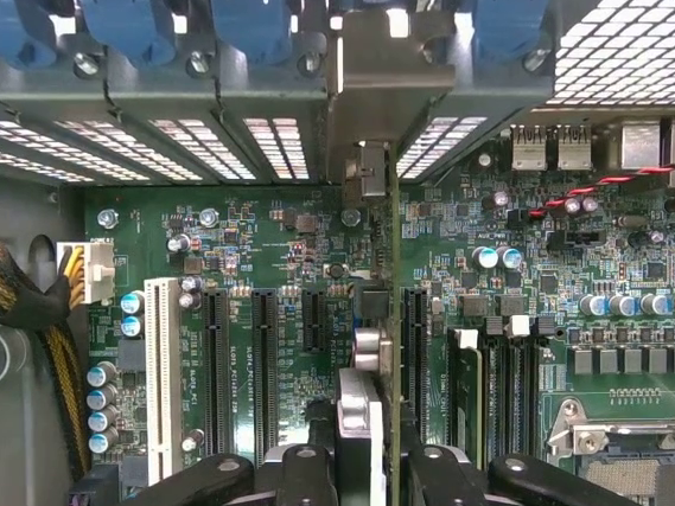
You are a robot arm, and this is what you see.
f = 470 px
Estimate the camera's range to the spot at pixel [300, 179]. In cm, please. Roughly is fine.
approximately 18 cm
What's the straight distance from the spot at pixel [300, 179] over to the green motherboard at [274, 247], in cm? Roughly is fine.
approximately 3 cm
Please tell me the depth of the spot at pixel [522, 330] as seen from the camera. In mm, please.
approximately 177 mm
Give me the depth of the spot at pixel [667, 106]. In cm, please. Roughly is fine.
approximately 16 cm
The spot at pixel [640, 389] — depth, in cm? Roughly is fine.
approximately 20 cm
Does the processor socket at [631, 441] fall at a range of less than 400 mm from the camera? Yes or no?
yes
